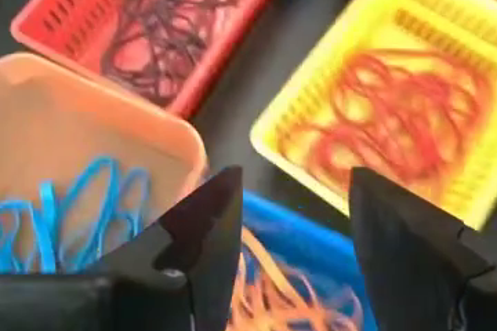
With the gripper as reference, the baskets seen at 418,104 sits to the right.
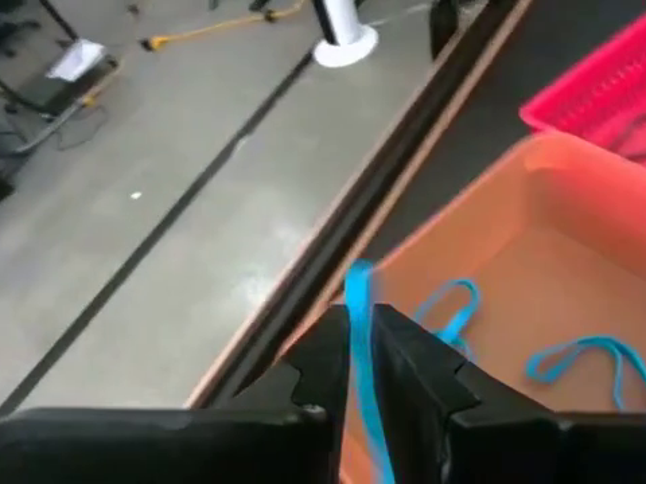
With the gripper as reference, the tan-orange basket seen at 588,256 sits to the right.
